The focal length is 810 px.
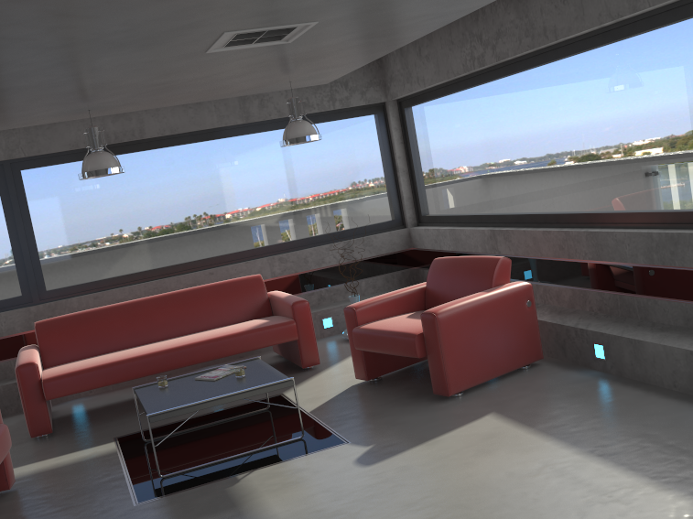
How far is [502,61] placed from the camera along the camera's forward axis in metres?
7.20

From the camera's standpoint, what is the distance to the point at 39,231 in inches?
326

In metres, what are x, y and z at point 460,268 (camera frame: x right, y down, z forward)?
(0.94, 0.08, 6.70)

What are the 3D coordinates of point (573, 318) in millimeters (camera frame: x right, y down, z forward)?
(1801, 465, 6501)

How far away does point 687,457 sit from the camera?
168 inches

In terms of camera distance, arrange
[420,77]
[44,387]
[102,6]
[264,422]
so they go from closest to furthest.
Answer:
[102,6] < [264,422] < [44,387] < [420,77]

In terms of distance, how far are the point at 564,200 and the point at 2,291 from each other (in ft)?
18.3

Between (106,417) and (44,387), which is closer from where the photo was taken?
(44,387)

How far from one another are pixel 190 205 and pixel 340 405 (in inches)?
137

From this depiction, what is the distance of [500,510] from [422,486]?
56 centimetres

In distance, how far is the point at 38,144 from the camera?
8.11 metres

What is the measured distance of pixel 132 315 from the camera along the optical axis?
7703mm

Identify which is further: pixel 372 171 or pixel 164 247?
pixel 372 171

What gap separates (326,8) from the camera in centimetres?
437

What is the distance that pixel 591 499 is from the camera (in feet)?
13.0

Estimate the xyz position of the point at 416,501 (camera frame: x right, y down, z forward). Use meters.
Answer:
(0.37, 1.27, 4.28)

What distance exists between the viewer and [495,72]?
745 centimetres

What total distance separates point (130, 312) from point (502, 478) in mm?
4459

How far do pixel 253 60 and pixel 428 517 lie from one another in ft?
11.0

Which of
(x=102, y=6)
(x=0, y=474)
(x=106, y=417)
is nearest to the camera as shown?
(x=102, y=6)

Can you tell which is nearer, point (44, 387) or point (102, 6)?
point (102, 6)

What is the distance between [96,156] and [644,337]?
449cm

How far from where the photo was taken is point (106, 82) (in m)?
5.51
